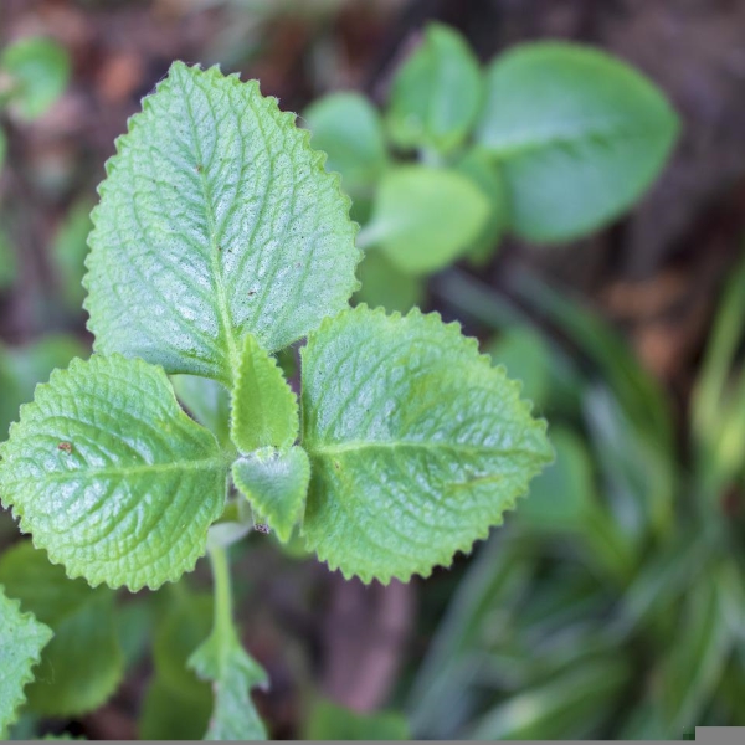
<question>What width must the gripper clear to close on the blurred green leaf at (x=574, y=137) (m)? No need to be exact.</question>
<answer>0.05 m</answer>
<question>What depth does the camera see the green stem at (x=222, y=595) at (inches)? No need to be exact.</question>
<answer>13 in</answer>
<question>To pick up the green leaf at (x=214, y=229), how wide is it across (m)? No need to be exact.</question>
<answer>0.06 m</answer>
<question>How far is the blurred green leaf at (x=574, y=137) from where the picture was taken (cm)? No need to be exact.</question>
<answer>42 cm</answer>
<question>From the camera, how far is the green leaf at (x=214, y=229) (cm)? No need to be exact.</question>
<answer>30 cm</answer>
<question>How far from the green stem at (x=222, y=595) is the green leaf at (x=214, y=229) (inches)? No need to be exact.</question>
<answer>3 in</answer>
